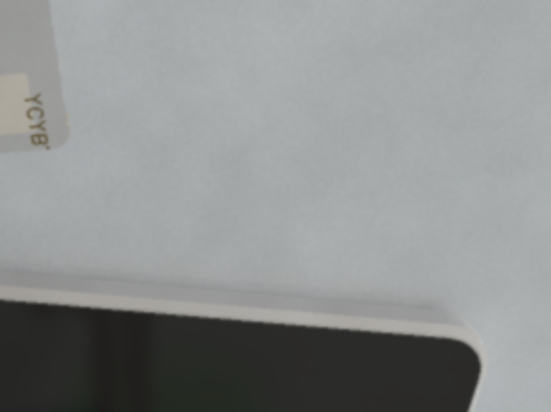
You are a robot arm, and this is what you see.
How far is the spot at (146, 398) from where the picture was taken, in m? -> 0.152
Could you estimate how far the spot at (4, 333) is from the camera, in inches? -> 5.6
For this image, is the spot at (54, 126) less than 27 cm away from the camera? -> yes
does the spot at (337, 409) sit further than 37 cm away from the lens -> no
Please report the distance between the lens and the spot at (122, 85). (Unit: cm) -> 13.2
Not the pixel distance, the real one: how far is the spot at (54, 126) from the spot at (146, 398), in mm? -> 57
